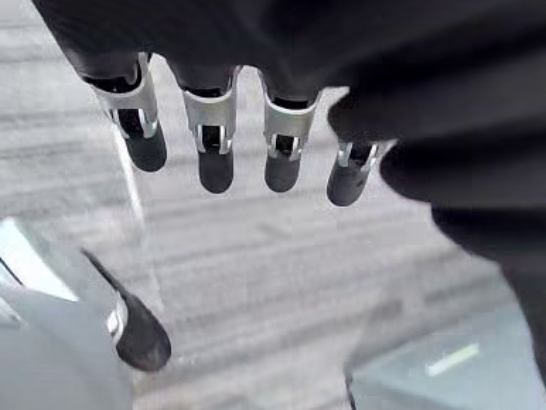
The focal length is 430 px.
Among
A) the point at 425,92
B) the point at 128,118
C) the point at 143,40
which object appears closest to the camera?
the point at 425,92

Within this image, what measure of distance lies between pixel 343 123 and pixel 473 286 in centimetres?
76.3

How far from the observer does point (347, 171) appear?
0.539 feet

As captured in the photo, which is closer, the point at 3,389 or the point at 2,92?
the point at 3,389

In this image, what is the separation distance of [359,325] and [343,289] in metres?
0.07

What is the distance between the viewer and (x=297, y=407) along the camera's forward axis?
62.5 centimetres

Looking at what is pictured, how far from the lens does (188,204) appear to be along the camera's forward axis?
0.63 m

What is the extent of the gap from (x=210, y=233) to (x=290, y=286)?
146 mm

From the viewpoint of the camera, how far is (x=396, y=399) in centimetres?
62.5

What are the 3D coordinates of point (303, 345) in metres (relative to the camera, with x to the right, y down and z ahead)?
(0.047, 0.217, 0.642)

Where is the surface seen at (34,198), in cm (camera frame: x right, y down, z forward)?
(-30.7, -0.6, 58.2)

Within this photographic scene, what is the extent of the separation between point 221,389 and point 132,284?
19.4cm

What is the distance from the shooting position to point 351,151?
15.3 cm

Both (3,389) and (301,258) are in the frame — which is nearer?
(3,389)

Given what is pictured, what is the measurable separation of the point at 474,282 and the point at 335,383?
0.32 meters

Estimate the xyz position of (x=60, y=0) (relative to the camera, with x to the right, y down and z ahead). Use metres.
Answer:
(-0.037, -0.035, 0.081)

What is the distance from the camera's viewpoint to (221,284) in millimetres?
625

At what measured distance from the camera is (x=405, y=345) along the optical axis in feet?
2.25

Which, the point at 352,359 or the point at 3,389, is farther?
the point at 352,359

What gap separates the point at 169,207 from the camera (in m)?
0.62

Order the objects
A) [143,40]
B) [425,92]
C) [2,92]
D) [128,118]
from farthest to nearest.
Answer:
[2,92] > [128,118] > [143,40] > [425,92]

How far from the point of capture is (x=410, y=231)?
0.72 meters
